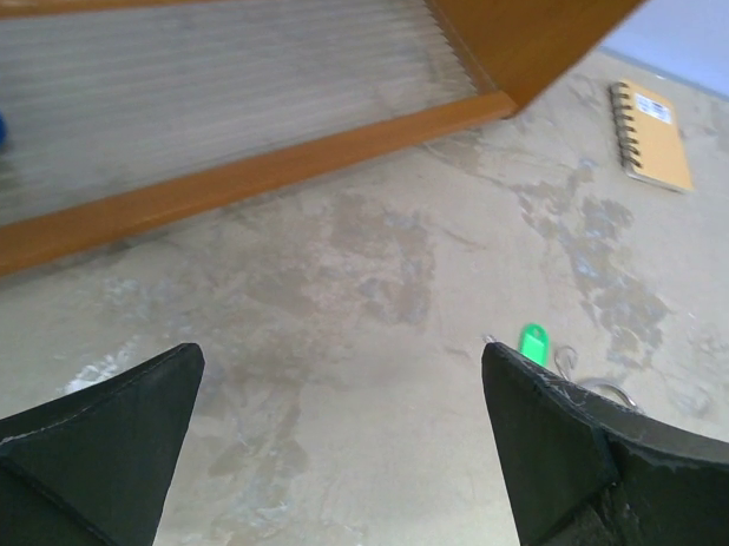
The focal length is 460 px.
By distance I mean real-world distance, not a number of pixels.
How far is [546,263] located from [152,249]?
27.2 centimetres

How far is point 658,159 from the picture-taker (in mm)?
429

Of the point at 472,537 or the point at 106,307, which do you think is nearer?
the point at 106,307

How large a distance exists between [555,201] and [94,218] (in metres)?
0.324

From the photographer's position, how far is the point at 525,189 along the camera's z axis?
1.189ft

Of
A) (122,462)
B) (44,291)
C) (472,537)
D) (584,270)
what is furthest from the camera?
(584,270)

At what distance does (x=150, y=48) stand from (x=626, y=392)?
1.314 feet

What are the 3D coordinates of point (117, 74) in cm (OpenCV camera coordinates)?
(-14.2, -11.4, 26.2)

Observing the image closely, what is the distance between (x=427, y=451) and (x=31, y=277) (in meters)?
0.226

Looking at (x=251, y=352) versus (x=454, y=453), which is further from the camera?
(x=454, y=453)

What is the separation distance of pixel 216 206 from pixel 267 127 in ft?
0.244

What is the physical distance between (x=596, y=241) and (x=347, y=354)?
0.241 m

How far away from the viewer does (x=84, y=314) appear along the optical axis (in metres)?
0.221

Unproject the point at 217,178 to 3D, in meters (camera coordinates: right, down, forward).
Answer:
(-0.078, -0.050, 0.243)

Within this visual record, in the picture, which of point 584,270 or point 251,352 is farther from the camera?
point 584,270

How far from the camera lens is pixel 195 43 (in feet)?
0.945

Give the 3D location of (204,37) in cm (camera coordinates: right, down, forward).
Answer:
(-10.2, -15.1, 29.2)

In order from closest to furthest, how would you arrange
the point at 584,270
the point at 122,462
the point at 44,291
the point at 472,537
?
the point at 122,462 < the point at 44,291 < the point at 472,537 < the point at 584,270

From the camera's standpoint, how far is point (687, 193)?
1.467 feet

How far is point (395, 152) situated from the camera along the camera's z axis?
12.77 inches

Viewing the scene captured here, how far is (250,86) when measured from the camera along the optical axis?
0.294 meters

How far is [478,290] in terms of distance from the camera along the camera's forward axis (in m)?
0.315

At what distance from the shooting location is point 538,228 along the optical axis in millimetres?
355
